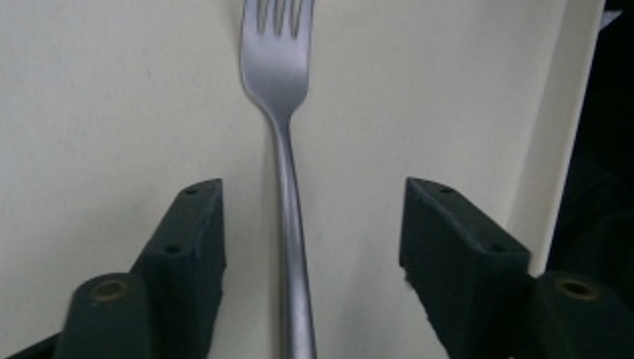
**What's the depth to the fork located at column 283, row 143?**
13.6 cm

**For the log: distance between the point at column 155, row 257 and the fork located at column 283, row 143?**
7.6 cm

**In the actual world, the point at column 305, row 201 is how far from the point at column 396, row 37?**
7.5 cm

**Determine whether the point at column 45, row 349 is positioned farther from the camera than the point at column 305, row 201.**
no

**Say how far the point at column 283, row 275 is from the point at column 141, row 345.**
7.9 cm

